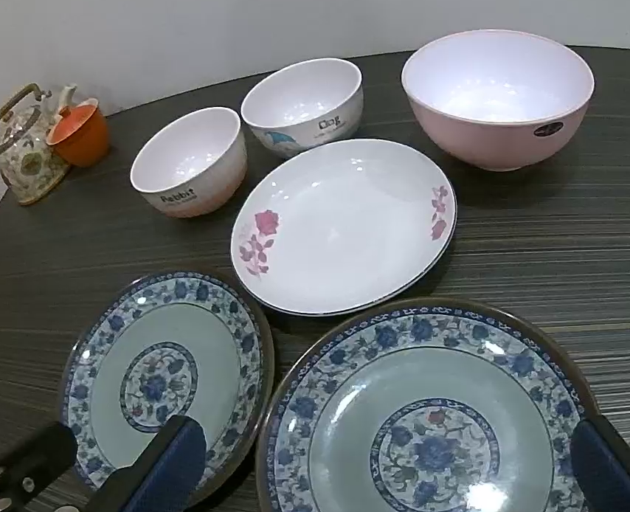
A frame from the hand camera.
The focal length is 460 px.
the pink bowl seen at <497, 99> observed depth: 14.1 inches
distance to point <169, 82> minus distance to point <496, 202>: 10.6 inches
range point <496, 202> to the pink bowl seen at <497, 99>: 4.0 inches
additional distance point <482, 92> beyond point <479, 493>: 6.1 inches
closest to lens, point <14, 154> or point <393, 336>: point <393, 336>
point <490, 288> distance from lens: 11.2 inches
